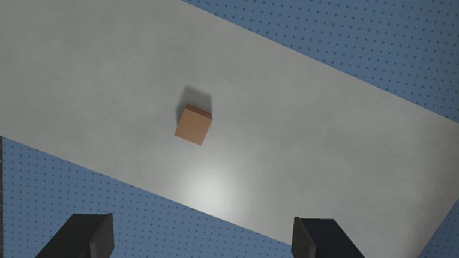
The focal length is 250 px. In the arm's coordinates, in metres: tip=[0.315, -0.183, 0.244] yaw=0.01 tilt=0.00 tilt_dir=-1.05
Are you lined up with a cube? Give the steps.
Cube: pixel (194, 124)
Spot straight below the gripper: (204, 120)
Gap right in the image ≈ -0.011 m
Gap up in the image ≈ -0.004 m
Image right, in the arm's axes = (cos(yaw), sin(yaw)) = (cos(0.01), sin(0.01)) = (1.000, 0.010)
Image up, in the arm's axes = (-sin(yaw), cos(yaw)) = (-0.010, 1.000)
Move = gap right × image right + gap up × image up = -0.011 × (1.000, 0.010) + (-0.004) × (-0.010, 1.000) = (-0.011, -0.004) m
Goal = tip + move = (0.315, -0.183) + (-0.011, -0.004) = (0.304, -0.187) m
Distance to move = √((-0.011)² + (-0.004)²) = 0.012 m
Lined up (within 0.02 m)? 0.012 < 0.02, so yes
